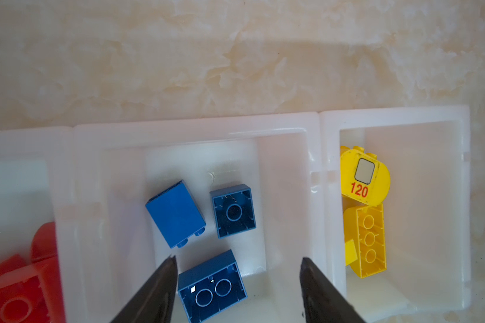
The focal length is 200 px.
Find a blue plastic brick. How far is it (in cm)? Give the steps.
Position in the image: (212, 288)
Edge pixels: (182, 302), (239, 274)
Size in the image = √((239 - 182)² + (302 - 274)²) = 64 px
True size ≈ 4.7 cm
Depth = focal length · true size / size in the image = 200 · 4.7 / 64 = 14.7 cm
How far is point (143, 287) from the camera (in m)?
0.073
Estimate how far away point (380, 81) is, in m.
0.216
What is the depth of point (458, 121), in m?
0.138
